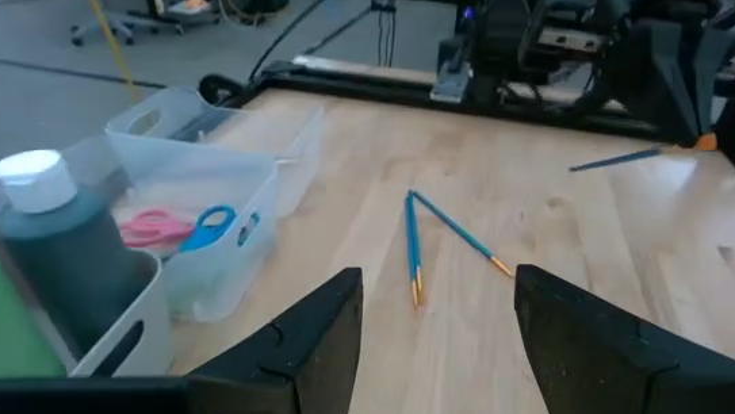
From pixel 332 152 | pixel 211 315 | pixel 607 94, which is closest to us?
pixel 607 94

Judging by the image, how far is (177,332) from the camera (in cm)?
34.5

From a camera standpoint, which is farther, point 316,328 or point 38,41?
point 38,41

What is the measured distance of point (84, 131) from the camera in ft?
8.02

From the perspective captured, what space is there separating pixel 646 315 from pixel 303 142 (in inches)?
14.13

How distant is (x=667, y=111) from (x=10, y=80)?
12.497 feet

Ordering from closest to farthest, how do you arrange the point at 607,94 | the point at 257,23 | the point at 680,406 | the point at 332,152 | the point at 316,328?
the point at 680,406 < the point at 316,328 < the point at 607,94 < the point at 332,152 < the point at 257,23

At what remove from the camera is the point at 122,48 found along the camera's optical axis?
3.61 m

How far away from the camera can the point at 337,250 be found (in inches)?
16.69

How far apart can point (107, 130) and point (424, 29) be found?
128.83 inches

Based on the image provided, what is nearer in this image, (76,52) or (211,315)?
(211,315)

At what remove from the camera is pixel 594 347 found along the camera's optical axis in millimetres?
67

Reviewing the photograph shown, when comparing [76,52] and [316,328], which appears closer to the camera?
[316,328]

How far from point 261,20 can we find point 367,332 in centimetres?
463.6

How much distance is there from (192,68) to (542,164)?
325.9 cm

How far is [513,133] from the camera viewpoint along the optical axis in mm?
640

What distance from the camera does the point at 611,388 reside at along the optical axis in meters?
0.06

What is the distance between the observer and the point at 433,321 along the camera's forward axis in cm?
35.5

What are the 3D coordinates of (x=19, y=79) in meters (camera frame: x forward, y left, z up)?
(3.023, 2.306, 0.851)

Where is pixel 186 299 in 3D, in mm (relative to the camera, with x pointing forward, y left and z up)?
(329, 132, -68)

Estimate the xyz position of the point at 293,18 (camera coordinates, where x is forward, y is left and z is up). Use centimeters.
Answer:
(443.2, 74.6, 190.0)

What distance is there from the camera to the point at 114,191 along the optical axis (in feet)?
1.52

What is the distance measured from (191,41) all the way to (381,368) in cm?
411.3
